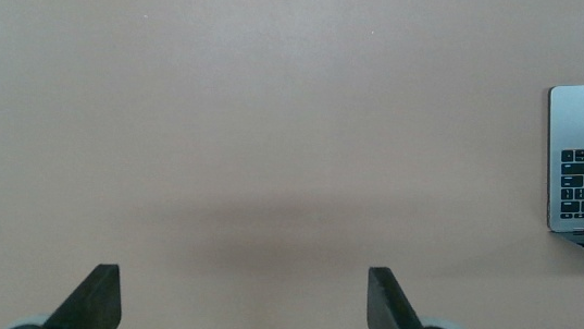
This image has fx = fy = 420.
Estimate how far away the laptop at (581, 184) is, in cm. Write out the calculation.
Actual size ≈ 23.0 cm
Edge pixels: (581, 85), (581, 246)
Apparent size = 246 − 85 = 161 px
Distance from the camera = focal length × actual size ÷ apparent size = 420 × 23.0 ÷ 161 = 60.0 cm
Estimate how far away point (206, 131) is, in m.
0.617
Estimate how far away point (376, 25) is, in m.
0.600
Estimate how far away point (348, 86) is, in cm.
60.6
